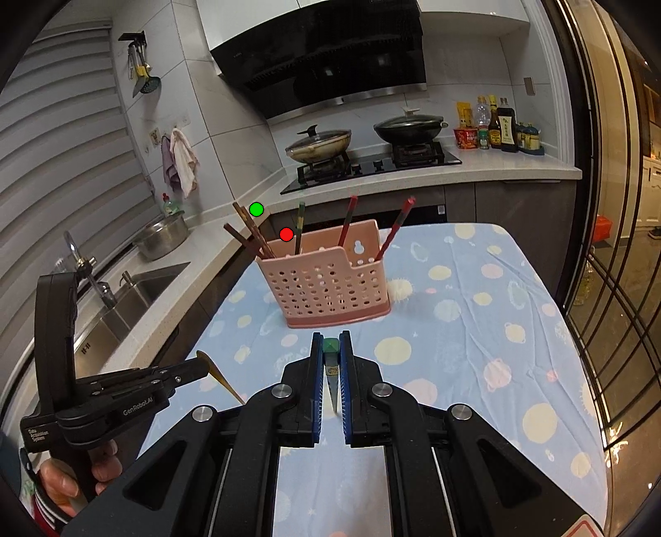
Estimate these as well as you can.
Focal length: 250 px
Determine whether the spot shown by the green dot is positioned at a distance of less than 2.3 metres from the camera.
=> Yes.
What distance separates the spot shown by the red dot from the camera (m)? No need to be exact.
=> 1.05
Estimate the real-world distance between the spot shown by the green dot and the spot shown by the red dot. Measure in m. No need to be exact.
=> 0.17
